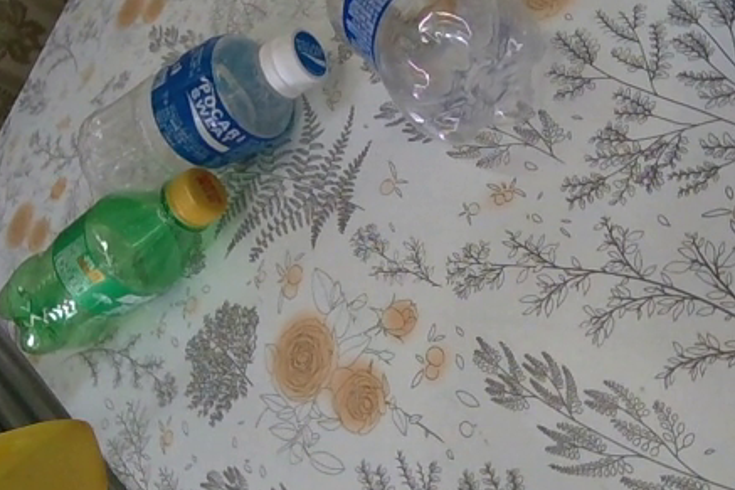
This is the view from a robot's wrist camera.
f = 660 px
Operator: A person stands in front of the camera, facing it. Which of their hands, left or right, is farther from the green bottle seen at (x=130, y=248)?
Robot: left
Operator: Suppose the right side of the image were blacked out. Would the green bottle seen at (x=130, y=248) be hidden?
Robot: no
Operator: Suppose the picture is rotated 180 degrees. Which side of the gripper would the blue-labelled bottle seen at (x=219, y=105) then be on, left or right?
Robot: right
Operator: Which side of centre would the blue-labelled bottle seen at (x=219, y=105) appear on in a copy of this photo wrongly mirrored left-to-right once, left or right?
Robot: right
Operator: With pixel rows counted downward from the top edge, which has the smaller row number, the blue-labelled bottle seen at (x=219, y=105) or the green bottle seen at (x=130, y=248)?
Robot: the blue-labelled bottle
